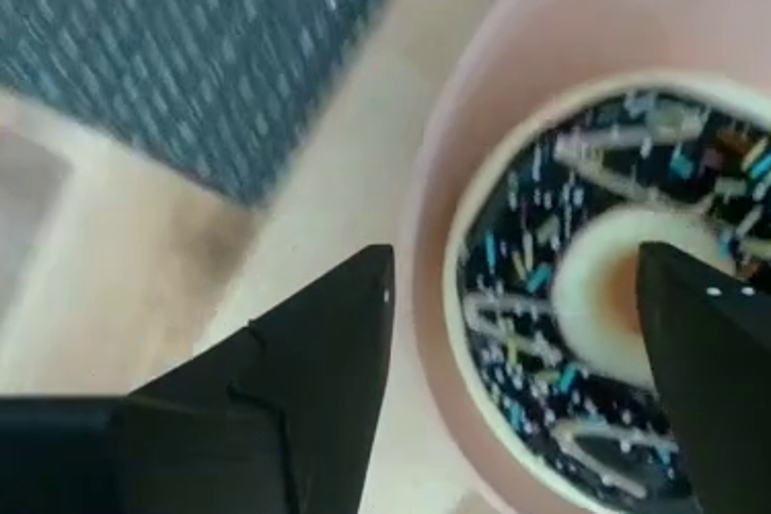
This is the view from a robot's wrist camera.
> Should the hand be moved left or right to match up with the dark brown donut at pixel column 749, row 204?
Right
